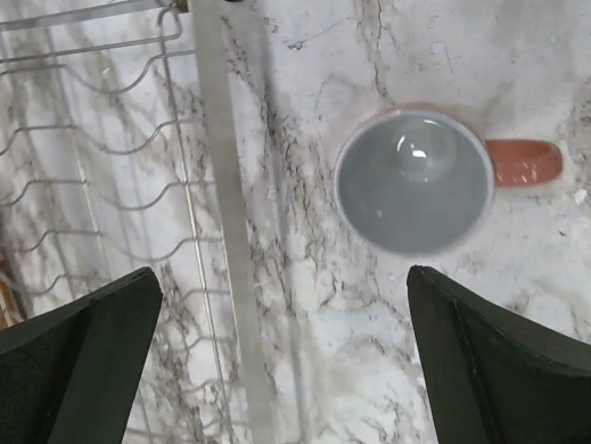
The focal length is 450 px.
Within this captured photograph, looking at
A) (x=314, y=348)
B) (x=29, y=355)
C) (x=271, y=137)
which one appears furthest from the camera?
(x=314, y=348)

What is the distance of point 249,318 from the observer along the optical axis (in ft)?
0.928

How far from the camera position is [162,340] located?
0.405 meters

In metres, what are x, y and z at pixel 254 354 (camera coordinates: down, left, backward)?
(0.087, 0.027, -0.293)

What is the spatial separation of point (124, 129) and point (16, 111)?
107 millimetres

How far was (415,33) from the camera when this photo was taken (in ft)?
0.818

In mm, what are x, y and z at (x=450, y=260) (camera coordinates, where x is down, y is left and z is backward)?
(25, -101, -289)

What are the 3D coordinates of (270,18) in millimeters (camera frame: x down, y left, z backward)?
(-125, 15, -273)

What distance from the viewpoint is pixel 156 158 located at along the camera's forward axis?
0.338 m

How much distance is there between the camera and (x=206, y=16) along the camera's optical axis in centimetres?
22.5

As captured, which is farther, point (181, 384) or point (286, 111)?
point (181, 384)

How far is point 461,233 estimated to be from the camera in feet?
0.632

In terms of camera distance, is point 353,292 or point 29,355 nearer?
point 29,355

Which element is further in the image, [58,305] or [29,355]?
[58,305]

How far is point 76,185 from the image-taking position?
37.4 cm

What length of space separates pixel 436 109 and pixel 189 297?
24.4cm

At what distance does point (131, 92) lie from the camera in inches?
12.79

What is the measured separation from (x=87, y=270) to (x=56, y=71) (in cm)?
17.2

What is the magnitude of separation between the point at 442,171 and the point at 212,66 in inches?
5.02

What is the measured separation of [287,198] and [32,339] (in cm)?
23.4

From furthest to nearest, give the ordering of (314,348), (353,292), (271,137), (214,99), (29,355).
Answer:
(314,348), (353,292), (271,137), (214,99), (29,355)

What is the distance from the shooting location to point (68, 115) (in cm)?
35.1

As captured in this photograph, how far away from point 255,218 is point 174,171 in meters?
0.071
